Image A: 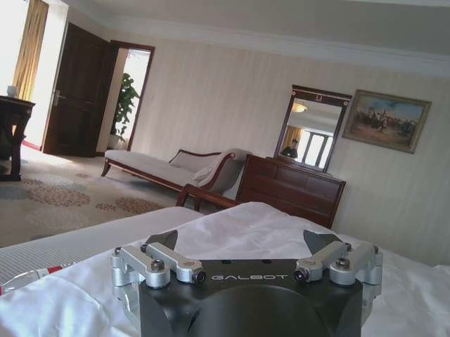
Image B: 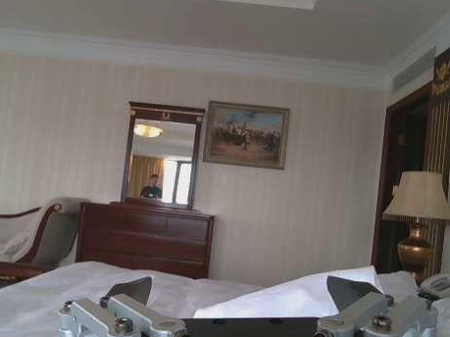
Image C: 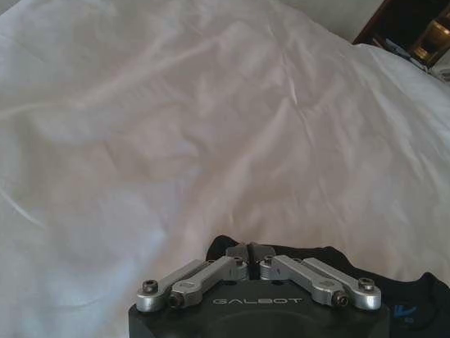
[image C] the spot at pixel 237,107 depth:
0.52 m.
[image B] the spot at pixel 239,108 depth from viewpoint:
3.79 m.
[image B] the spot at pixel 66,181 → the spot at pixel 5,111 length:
0.93 m.
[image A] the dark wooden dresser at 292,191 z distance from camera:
3.14 m.
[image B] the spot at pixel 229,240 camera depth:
3.67 m.
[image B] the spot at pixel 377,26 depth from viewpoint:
3.08 m.
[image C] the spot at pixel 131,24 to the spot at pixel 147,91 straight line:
0.19 m.
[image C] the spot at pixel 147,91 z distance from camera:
0.43 m.
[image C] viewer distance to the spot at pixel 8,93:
0.31 m.
